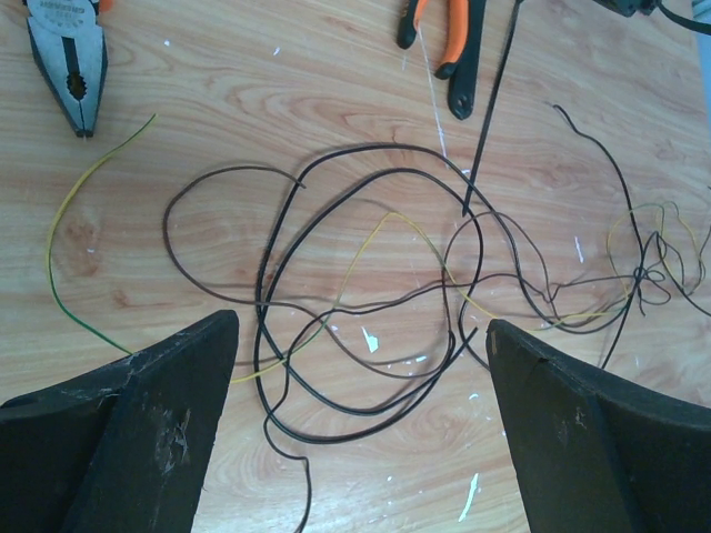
### How far must the jaws travel forward to reach the level of the pliers at pixel (68,41)?
(A) 8.8 inches (B) 4.7 inches (C) 2.5 inches
B

